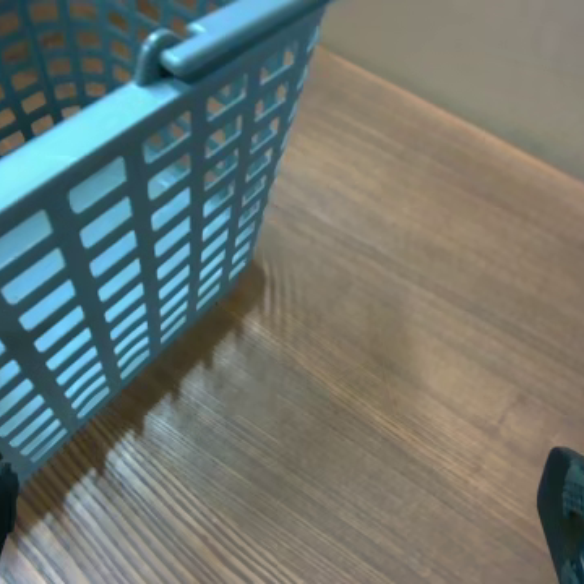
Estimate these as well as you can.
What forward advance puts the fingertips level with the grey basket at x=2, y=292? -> 3.9 inches from the fingertips.
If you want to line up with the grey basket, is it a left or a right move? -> Left, I think.
